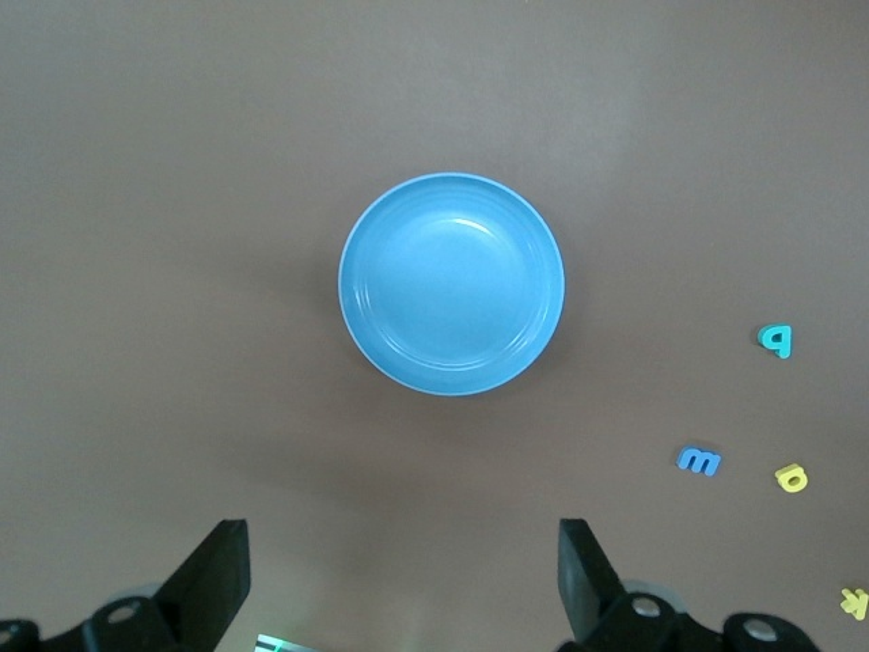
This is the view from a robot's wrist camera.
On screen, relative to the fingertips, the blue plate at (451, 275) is higher.
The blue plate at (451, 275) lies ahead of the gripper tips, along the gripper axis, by 32cm.
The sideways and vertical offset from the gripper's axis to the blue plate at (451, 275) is 2cm to the right and 9cm up.
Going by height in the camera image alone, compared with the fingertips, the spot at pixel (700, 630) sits lower.
